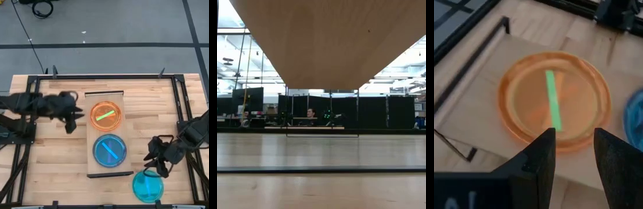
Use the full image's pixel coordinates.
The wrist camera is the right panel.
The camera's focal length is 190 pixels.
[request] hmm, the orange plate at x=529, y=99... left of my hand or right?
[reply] Left
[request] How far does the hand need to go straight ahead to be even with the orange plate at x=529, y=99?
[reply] 0.154 m
